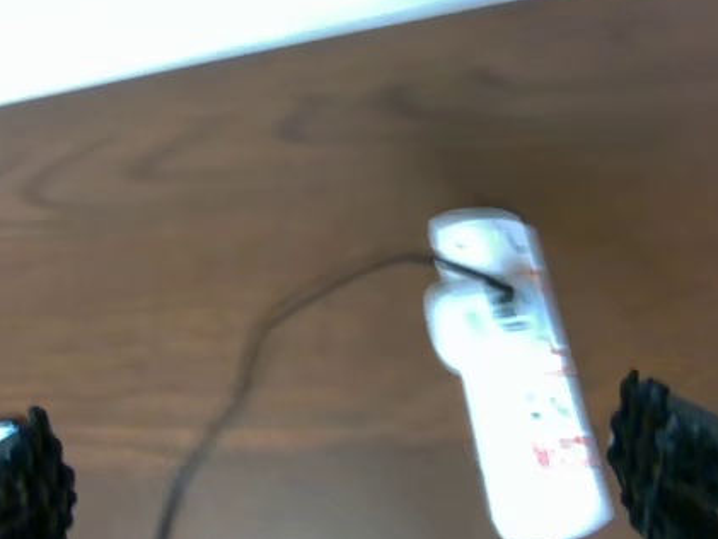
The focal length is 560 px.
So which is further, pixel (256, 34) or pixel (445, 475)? pixel (256, 34)
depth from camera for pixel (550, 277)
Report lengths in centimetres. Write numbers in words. forty-one centimetres
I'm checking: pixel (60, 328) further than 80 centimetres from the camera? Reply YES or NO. NO
